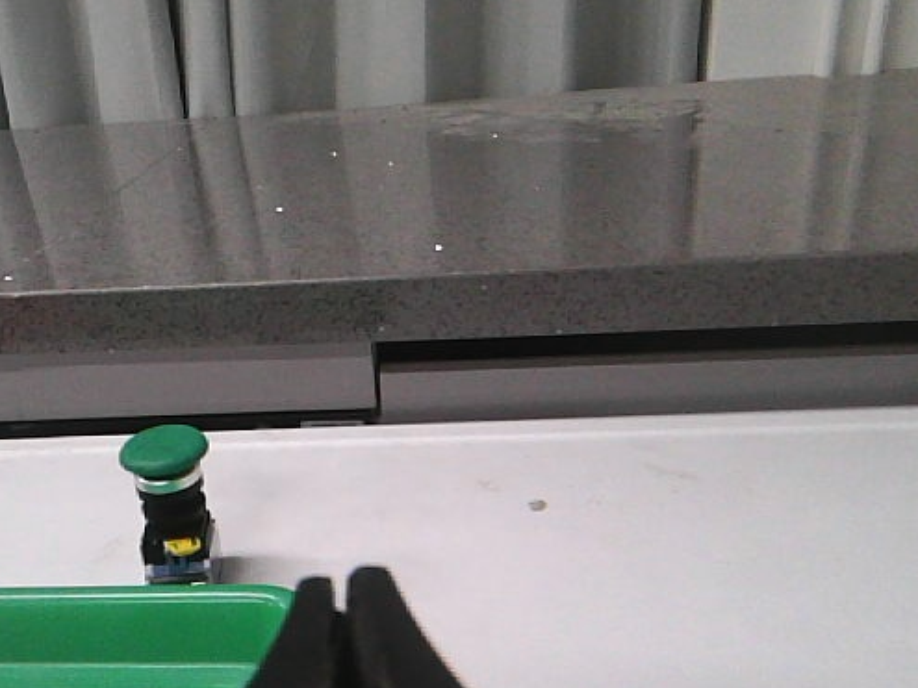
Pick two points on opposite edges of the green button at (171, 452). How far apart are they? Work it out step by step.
True size ≈ 3.6 cm
Edges: (121, 452), (204, 452)
Size in the image = 204 - 121 = 83 px
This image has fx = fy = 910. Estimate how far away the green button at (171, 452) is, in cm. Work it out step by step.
Depth = focal length · true size / size in the image = 910 · 3.6 / 83 = 39.5 cm
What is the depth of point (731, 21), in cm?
103.7
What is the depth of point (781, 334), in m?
0.519
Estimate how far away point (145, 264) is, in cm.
57.1
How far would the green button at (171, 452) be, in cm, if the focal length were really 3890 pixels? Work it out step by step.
Depth = focal length · true size / size in the image = 3890 · 3.6 / 83 = 168.7 cm
